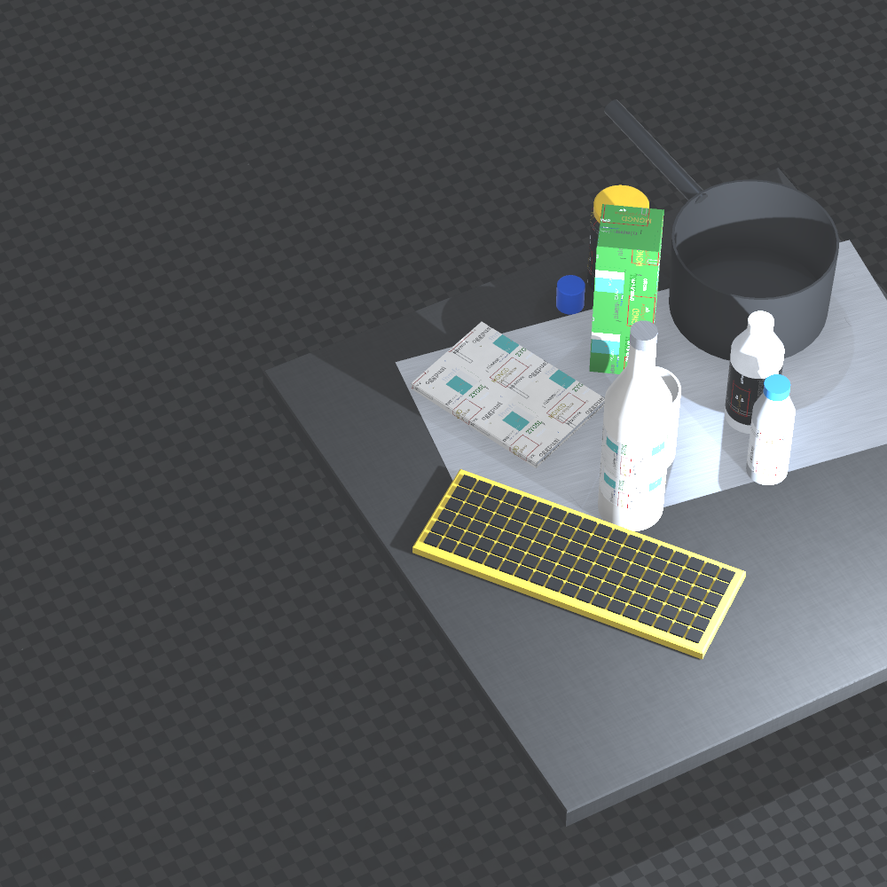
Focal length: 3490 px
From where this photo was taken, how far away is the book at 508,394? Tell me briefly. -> About 4.15m from the camera.
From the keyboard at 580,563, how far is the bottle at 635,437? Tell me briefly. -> 0.17m or so.
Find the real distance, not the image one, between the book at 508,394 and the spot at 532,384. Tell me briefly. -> Estimated: 0.03m.
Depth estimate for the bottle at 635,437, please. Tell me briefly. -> 3.90m from the camera.
